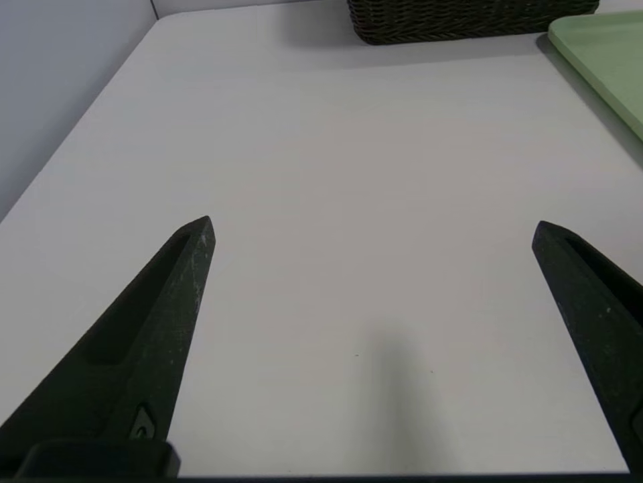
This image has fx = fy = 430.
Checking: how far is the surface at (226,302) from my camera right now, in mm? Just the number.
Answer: 225
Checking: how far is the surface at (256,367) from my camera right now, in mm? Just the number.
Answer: 196
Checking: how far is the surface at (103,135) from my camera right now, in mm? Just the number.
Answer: 362
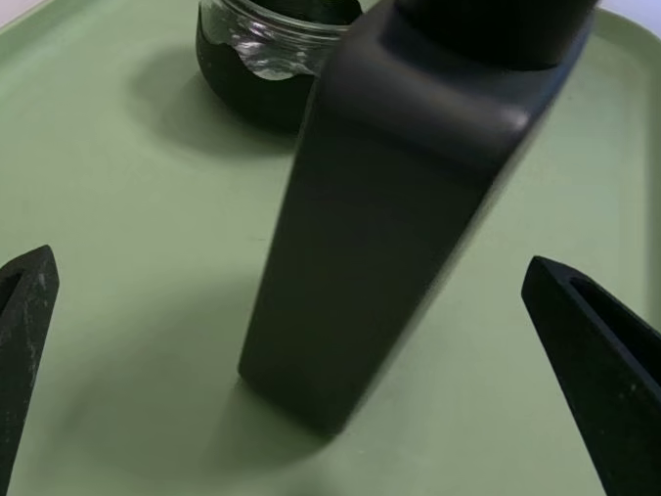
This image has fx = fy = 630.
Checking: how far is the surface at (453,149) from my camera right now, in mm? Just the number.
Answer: 102
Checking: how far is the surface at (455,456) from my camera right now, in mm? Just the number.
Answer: 178
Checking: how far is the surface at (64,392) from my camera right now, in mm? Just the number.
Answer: 157
